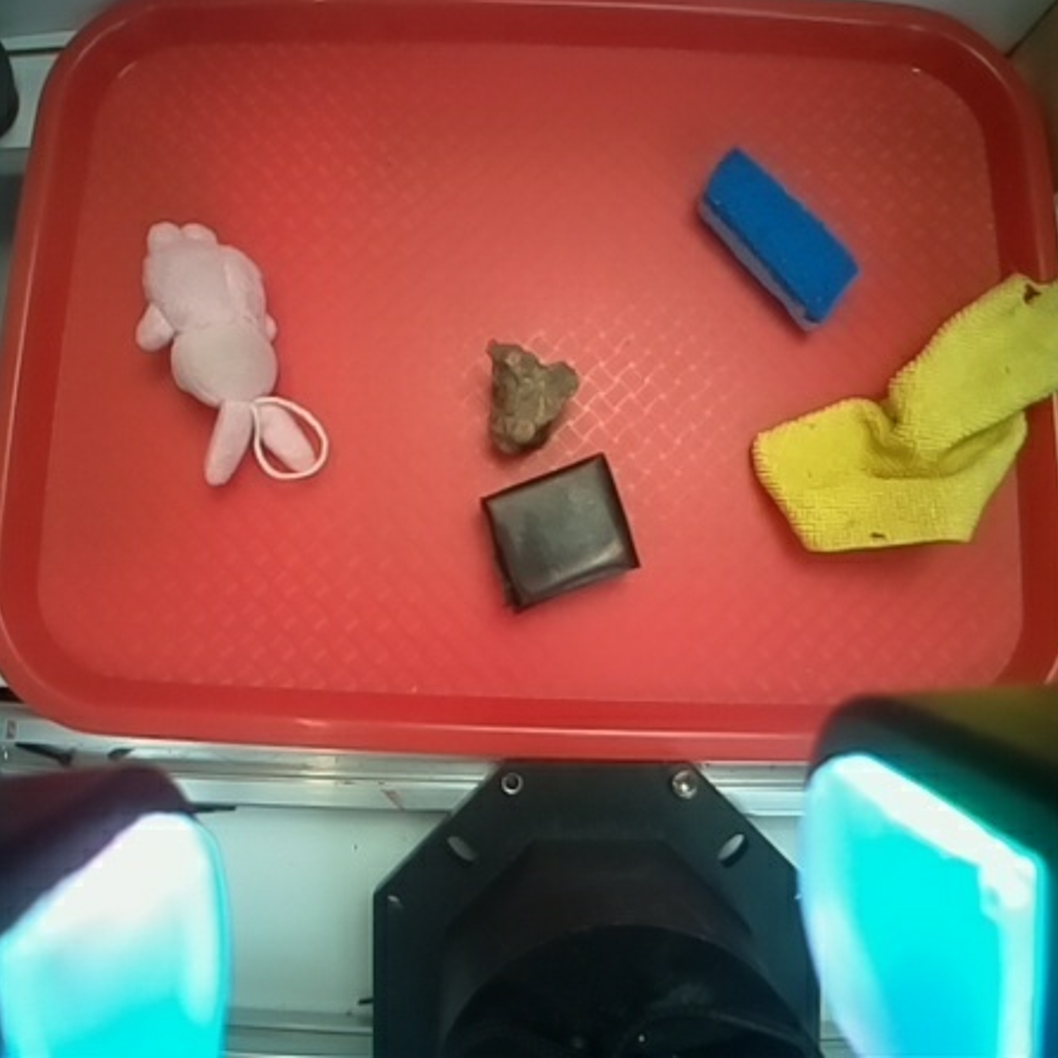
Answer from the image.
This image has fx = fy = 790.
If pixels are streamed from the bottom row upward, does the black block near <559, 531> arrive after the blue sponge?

No.

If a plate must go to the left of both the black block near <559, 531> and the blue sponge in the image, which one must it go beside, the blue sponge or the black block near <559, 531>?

The black block.

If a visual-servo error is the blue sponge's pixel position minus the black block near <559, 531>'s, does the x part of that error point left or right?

Right.

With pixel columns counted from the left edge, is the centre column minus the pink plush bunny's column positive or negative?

Positive.

